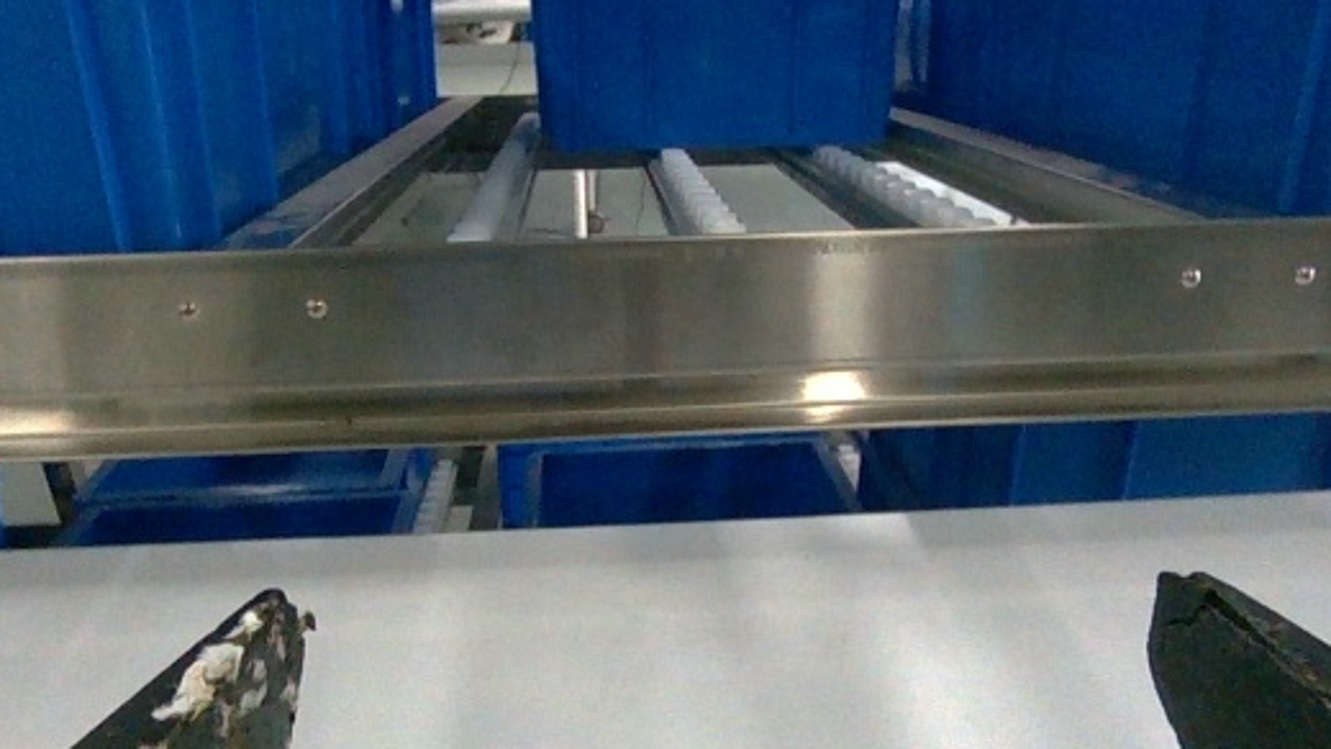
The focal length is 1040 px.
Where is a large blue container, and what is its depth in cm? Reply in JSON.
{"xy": [660, 55], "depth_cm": 92.5}
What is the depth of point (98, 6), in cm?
42.7
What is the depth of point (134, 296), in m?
0.454
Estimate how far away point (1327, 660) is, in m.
0.082
